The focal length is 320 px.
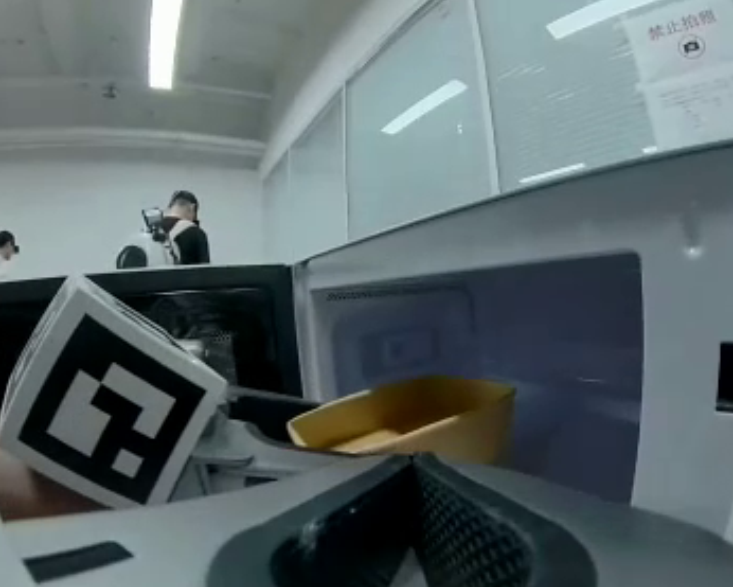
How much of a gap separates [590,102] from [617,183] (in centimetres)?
94.6

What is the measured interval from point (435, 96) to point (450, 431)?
140.6 centimetres

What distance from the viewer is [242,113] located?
11.542 ft

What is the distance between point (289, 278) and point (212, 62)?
3.906 meters

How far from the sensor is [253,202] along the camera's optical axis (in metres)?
3.713

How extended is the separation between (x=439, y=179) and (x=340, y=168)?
0.942m

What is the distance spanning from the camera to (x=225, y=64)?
116.88 inches

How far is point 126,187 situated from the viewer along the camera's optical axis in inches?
120.12

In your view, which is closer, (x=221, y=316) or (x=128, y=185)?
(x=221, y=316)

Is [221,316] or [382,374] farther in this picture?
[382,374]

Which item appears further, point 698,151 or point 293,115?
point 293,115

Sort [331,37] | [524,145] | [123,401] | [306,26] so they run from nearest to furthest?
[123,401] < [524,145] < [331,37] < [306,26]

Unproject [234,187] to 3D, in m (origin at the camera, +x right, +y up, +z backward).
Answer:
(-1.575, 1.236, -3.632)

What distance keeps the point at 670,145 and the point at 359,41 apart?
1910 mm

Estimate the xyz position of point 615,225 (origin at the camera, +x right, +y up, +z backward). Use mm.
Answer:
(83, 23, -87)

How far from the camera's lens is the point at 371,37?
162.6cm

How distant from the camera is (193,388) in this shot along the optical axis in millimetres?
116

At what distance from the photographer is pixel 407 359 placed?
0.407 metres

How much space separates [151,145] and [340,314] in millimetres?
3878

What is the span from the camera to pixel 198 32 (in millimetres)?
2469

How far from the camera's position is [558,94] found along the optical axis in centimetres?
76.5

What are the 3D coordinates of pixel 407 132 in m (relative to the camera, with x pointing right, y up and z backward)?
(0.177, 0.749, -1.392)

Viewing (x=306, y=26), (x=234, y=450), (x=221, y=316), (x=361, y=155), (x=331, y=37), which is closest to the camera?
(x=234, y=450)
